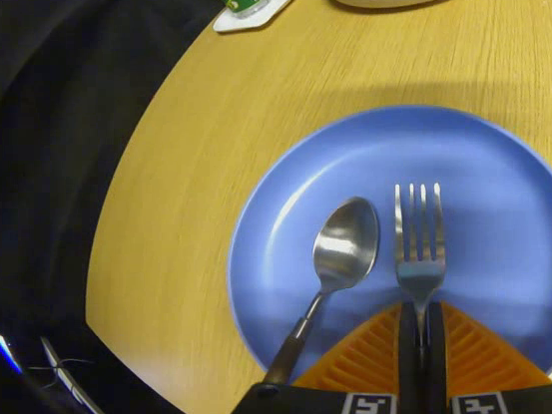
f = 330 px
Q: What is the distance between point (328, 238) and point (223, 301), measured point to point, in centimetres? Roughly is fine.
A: Straight line: 12 cm.
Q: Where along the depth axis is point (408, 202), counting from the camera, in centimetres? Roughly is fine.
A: 18 cm or so.
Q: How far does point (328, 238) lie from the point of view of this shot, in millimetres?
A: Depth: 188 mm.
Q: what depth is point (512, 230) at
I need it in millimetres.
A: It's roughly 140 mm from the lens.
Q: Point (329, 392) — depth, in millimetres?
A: 75 mm from the camera.
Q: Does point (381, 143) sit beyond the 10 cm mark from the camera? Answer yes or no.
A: Yes
